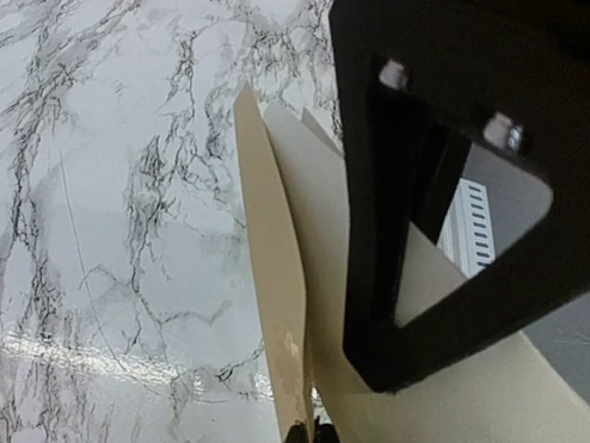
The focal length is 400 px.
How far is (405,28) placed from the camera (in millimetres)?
51

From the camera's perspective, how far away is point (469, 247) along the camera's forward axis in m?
0.378

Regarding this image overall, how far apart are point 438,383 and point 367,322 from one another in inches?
0.82

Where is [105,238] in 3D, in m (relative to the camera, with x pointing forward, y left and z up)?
(0.285, 0.144, -0.012)

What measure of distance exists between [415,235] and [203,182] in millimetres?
266

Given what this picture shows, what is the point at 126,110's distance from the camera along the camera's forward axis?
1.089 feet

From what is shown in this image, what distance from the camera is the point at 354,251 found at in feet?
0.270

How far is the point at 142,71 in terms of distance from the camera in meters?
0.352

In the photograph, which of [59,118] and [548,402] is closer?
[548,402]

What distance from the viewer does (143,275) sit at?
0.930 ft

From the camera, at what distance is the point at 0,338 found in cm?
23.3

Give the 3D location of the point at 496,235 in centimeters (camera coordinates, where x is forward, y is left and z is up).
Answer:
(39.4, -21.4, -1.4)

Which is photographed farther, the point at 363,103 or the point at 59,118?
the point at 59,118

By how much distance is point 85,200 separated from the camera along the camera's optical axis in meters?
0.292

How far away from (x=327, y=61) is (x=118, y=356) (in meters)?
0.355

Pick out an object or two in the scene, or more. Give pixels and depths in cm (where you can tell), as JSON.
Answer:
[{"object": "tan strip", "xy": [272, 259]}, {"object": "letter", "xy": [458, 414], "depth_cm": 7.3}]

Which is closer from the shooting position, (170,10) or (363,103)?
(363,103)

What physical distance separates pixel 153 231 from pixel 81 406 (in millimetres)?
142
